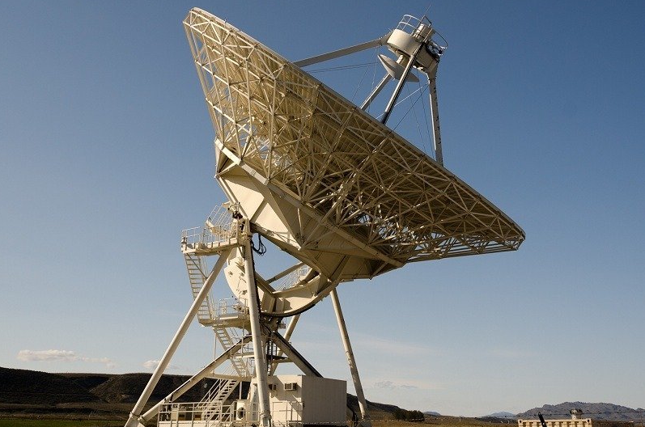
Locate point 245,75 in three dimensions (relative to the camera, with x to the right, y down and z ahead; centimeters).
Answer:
(-275, -494, 2394)

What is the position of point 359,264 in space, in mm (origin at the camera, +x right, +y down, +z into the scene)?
(1704, 2353, 30629)

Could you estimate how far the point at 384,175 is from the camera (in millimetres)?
25625

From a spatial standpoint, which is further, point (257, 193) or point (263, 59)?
point (257, 193)

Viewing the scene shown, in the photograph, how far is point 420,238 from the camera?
94.4ft

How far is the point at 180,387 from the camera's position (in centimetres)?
3016

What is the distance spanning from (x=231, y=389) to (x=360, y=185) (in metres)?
11.3

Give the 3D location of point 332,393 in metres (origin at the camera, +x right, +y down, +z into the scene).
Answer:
(0.43, 8.01, 29.66)

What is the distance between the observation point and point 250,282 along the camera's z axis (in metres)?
27.6

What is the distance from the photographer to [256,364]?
2611 centimetres

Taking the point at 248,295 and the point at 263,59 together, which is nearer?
the point at 263,59

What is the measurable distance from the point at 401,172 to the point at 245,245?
7.68 m

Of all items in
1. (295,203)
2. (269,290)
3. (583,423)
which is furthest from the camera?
(269,290)

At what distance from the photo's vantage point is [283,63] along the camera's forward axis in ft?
74.1

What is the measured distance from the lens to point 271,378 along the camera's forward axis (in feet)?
95.6

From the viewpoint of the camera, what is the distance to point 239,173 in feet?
94.9

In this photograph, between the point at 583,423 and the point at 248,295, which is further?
the point at 248,295

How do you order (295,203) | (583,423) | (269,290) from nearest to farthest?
(583,423)
(295,203)
(269,290)

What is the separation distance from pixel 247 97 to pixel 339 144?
3832 mm

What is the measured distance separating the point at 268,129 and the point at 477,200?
858cm

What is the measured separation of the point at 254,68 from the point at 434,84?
855cm

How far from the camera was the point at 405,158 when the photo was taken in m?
24.3

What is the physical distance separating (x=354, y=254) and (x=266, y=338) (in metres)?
5.95
